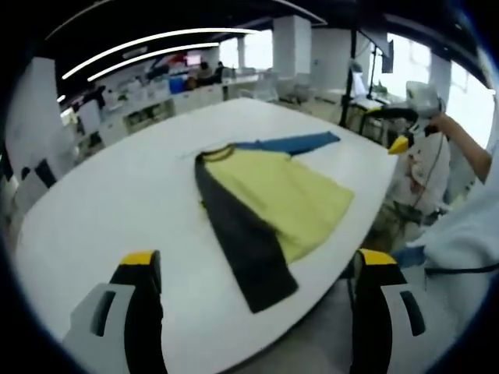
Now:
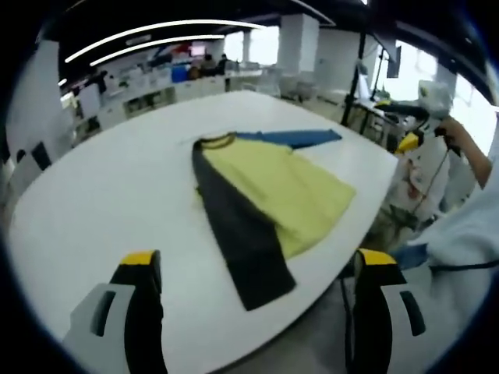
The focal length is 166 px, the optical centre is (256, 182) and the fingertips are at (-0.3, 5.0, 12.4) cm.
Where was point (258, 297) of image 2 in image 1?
[262, 300]
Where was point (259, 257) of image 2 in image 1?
[259, 266]
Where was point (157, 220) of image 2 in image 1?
[163, 234]
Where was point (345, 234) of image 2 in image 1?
[345, 236]
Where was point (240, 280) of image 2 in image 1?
[245, 286]
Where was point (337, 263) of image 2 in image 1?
[337, 266]
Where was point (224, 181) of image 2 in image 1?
[226, 192]
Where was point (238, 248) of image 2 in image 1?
[241, 258]
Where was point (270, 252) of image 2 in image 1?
[270, 259]
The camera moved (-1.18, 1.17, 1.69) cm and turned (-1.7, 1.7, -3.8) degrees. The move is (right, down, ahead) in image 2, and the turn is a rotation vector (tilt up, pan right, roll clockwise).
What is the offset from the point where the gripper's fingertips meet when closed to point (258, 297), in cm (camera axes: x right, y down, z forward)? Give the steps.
Match in image 1: (262, 300)
Lens distortion: too large to triangulate
Depth: about 19.9 cm
Right of the camera: about 0.4 cm
Down from the camera: about 16.8 cm
Offset = (right, down, depth) - fingertips = (0.4, 16.8, 19.9) - (-0.3, 5.0, 12.4) = (0.7, 11.8, 7.5) cm
Is that point where the fingertips would close? no
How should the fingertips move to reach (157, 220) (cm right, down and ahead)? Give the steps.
Match in image 1: (163, 234)
Lens distortion: too large to triangulate
Depth: about 28.6 cm
Right of the camera: about -20.0 cm
Down from the camera: about 7.8 cm
Offset = (right, down, depth) - fingertips = (-20.0, 7.8, 28.6) - (-0.3, 5.0, 12.4) = (-19.7, 2.8, 16.2) cm
Is that point where the fingertips would close? no
